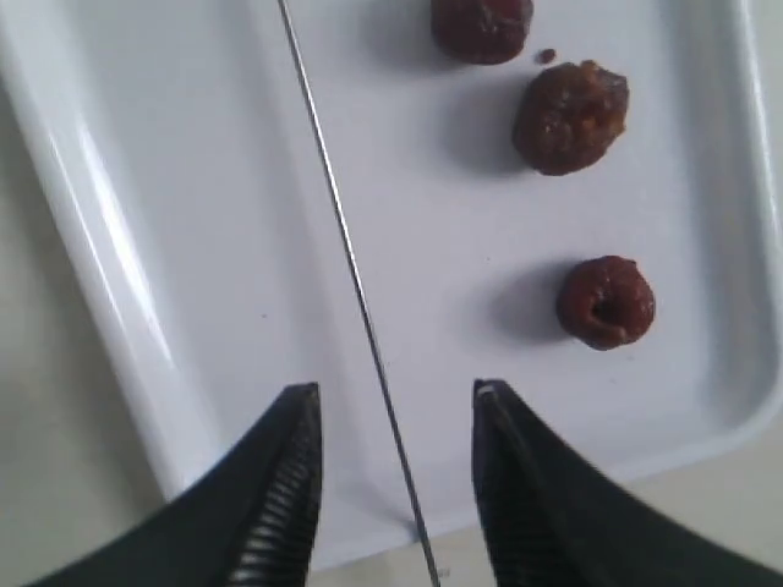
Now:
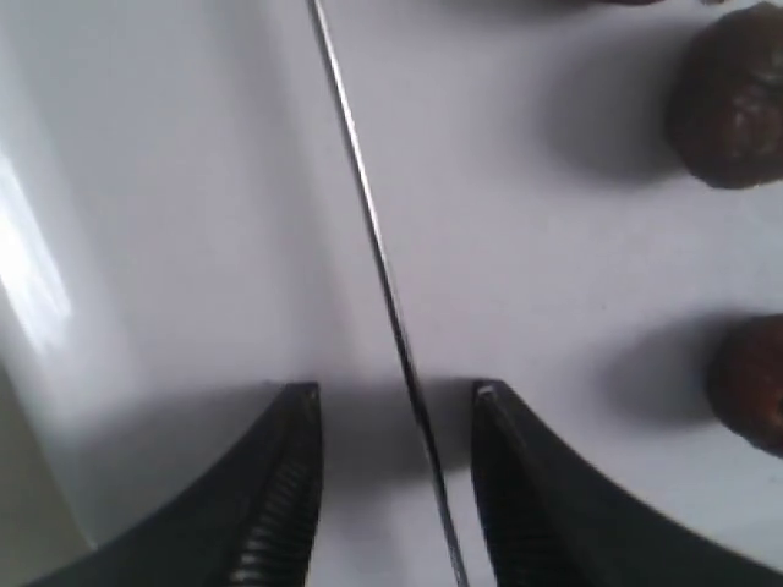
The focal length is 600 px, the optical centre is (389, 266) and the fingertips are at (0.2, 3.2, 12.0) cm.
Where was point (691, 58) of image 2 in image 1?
[527, 95]
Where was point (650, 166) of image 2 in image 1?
[507, 165]
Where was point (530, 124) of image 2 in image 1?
[433, 140]
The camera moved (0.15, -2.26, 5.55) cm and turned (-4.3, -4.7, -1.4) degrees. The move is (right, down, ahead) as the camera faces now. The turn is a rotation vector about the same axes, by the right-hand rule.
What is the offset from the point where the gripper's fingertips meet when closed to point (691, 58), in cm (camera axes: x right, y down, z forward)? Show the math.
In image 1: (527, 95)
Lens distortion: small
Without the rotation = (527, 95) rotated by (4.3, 4.7, 1.4) degrees = (589, 45)
Disparity in x = 589 - 691 = -102 px
Pixels from centre = 589 - 389 = 200 px
Depth = (focal length × move right - pixels from centre × move ahead) / disparity = (600 × 0.15 - 200 × 5.55) / (-102) = (90 - 1110) / (-102) = -1020 / (-102) = 10.0 cm
Right of the camera = (x - centre x) × depth / focal length = (691 - 389) × 10.0 / 600 = 5.0 cm
Down from the camera = (y - centre y) × depth / focal length = (58 - 266) × 10.0 / 600 = -3.5 cm
Offset = (right, down, depth) - fingertips = (5.0, -3.5, 10.0) - (0.2, 3.2, 12.0) = (4.8, -6.7, -2.0) cm
Would the fingertips close on that exact spot? no
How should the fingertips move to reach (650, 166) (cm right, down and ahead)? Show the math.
In image 1: (507, 165)
Lens distortion: small
Without the rotation = (507, 165) rotated by (4.3, 4.7, 1.4) degrees = (565, 119)
Disparity in x = 565 - 650 = -85 px
Pixels from centre = 565 - 389 = 176 px
Depth = (focal length × move right - pixels from centre × move ahead) / disparity = (600 × 0.15 - 176 × 5.55) / (-85) = (90 - 976.8) / (-85) = -886.8 / (-85) = 10.4 cm
Right of the camera = (x - centre x) × depth / focal length = (650 - 389) × 10.4 / 600 = 4.5 cm
Down from the camera = (y - centre y) × depth / focal length = (166 - 266) × 10.4 / 600 = -1.7 cm
Offset = (right, down, depth) - fingertips = (4.5, -1.7, 10.4) - (0.2, 3.2, 12.0) = (4.3, -4.9, -1.6) cm
Would the fingertips close on that exact spot? no
